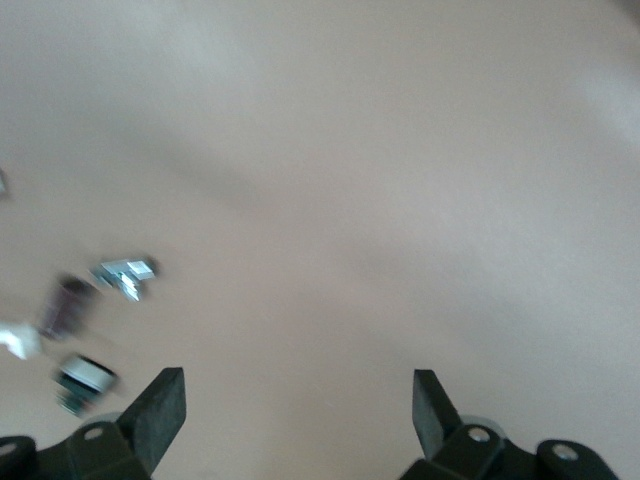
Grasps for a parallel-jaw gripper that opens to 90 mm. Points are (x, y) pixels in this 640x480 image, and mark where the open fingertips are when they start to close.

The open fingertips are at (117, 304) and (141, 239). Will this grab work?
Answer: Yes

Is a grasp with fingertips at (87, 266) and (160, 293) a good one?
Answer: Yes

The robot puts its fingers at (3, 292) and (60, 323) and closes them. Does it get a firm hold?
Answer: No

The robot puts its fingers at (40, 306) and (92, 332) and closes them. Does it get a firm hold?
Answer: Yes

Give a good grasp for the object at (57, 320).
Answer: [[51, 298], [92, 317]]

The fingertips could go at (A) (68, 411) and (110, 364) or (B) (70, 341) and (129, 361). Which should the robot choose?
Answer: A

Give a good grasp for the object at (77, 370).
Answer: [[57, 364], [104, 401]]

